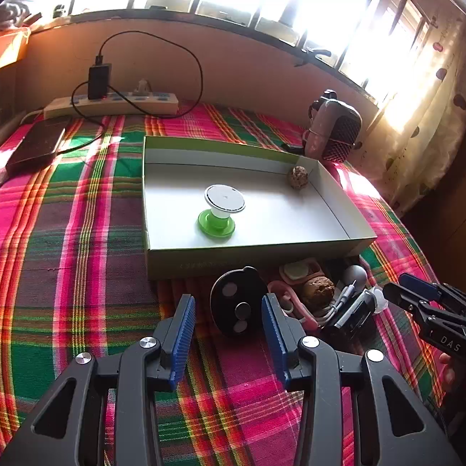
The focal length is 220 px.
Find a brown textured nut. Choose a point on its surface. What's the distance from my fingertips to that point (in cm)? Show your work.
Where the fingertips would meet: pixel (227, 300), depth ≈ 13.1 cm
Brown textured nut: pixel (318, 291), depth ≈ 14.9 cm
Forward = object depth - fingertip depth = 14.9 - 13.1 = 1.8 cm
Right of the fingertips ≈ 6.6 cm
Down from the fingertips ≈ 0.1 cm
Total distance = √(forward² + right² + down²) = √(1.8² + 6.6² + 0.1²) = 6.8 cm
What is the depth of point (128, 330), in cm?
12.0
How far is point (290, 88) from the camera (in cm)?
45.8
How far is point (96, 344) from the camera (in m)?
0.107
